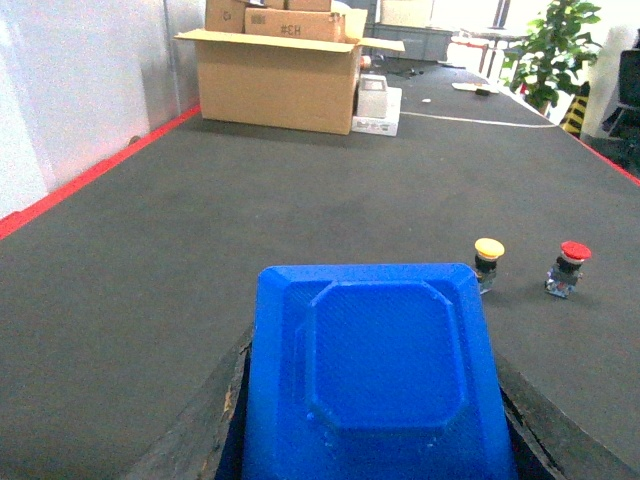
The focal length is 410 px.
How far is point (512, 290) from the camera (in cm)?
61.0
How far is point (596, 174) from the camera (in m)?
1.10
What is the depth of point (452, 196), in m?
0.90
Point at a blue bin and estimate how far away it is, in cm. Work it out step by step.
Pixel: (374, 379)
Edges: (250, 372), (495, 372)
Size in pixels = 495 − 250 = 245 px
True size ≈ 4.4 cm
Depth = focal length × true size / size in pixels = 410 × 4.4 / 245 = 7.4 cm
